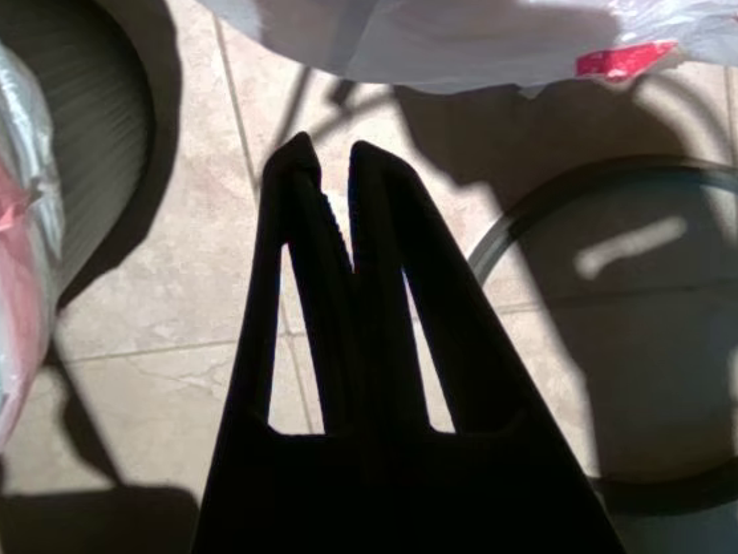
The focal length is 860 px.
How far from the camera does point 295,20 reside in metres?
0.324

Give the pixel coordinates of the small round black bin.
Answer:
(61, 106)

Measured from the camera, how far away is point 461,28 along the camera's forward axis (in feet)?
0.987

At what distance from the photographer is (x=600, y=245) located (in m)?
0.588

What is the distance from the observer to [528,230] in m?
0.587

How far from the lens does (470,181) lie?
57.6 centimetres

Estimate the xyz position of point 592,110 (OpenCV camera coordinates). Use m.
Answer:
(0.140, -0.107, 0.554)

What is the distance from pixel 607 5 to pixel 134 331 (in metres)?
0.450

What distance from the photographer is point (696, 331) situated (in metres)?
0.609

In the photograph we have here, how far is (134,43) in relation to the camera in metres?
0.554

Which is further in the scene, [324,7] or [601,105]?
[601,105]

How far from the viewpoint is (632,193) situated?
1.879 feet

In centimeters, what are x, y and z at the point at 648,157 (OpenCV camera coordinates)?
(17.7, -7.8, 56.3)

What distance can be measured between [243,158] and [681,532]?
0.420 metres

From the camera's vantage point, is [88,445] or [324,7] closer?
[324,7]

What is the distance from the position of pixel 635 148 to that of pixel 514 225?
0.090 meters

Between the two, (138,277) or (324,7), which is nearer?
(324,7)
